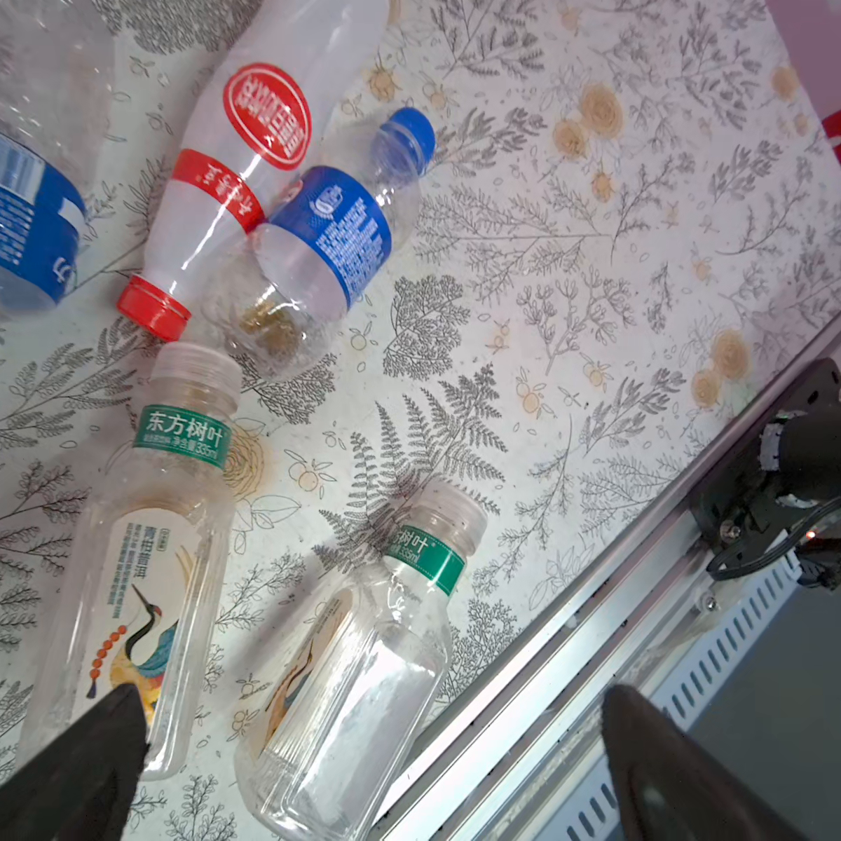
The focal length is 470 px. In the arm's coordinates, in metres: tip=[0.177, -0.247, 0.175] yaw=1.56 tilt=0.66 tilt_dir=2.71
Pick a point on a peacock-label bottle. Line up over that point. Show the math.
Peacock-label bottle: pixel (132, 623)
Where the gripper would land: (275, 584)
Error right in the picture ≈ -0.059 m
Error up in the picture ≈ -0.002 m
Picture right, in the arm's axes = (cos(yaw), sin(yaw)) = (cos(1.56), sin(1.56)) = (0.011, 1.000)
Picture up, in the arm's axes = (-sin(yaw), cos(yaw)) = (-1.000, 0.011)
Move = error right · picture right + error up · picture up = -0.059 · (0.011, 1.000) + (-0.002) · (-1.000, 0.011) = (0.001, -0.059) m
Target = tip + move = (0.177, -0.247) + (0.001, -0.059) = (0.178, -0.306) m
Distance to move = √(0.001² + (-0.059)²) = 0.059 m
Lined up already (within 0.02 m)? 0.059 ≥ 0.02, so no
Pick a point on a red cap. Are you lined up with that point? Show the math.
Red cap: pixel (146, 305)
Where the gripper would land: (275, 584)
Error right in the picture ≈ -0.065 m
Error up in the picture ≈ 0.125 m
Picture right, in the arm's axes = (cos(yaw), sin(yaw)) = (cos(1.56), sin(1.56)) = (0.011, 1.000)
Picture up, in the arm's axes = (-sin(yaw), cos(yaw)) = (-1.000, 0.011)
Move = error right · picture right + error up · picture up = -0.065 · (0.011, 1.000) + 0.125 · (-1.000, 0.011) = (-0.126, -0.064) m
Target = tip + move = (0.177, -0.247) + (-0.126, -0.064) = (0.051, -0.311) m
Distance to move = √((-0.126)² + (-0.064)²) = 0.141 m
Lined up (within 0.02 m)? 0.141 ≥ 0.02, so no
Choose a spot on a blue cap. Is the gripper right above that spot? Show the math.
Blue cap: pixel (408, 118)
Where the gripper would land: (275, 584)
Error right in the picture ≈ 0.058 m
Error up in the picture ≈ 0.234 m
Picture right, in the arm's axes = (cos(yaw), sin(yaw)) = (cos(1.56), sin(1.56)) = (0.011, 1.000)
Picture up, in the arm's axes = (-sin(yaw), cos(yaw)) = (-1.000, 0.011)
Move = error right · picture right + error up · picture up = 0.058 · (0.011, 1.000) + 0.234 · (-1.000, 0.011) = (-0.233, 0.061) m
Target = tip + move = (0.177, -0.247) + (-0.233, 0.061) = (-0.056, -0.186) m
Distance to move = √((-0.233)² + 0.061²) = 0.241 m
Lined up (within 0.02 m)? 0.241 ≥ 0.02, so no
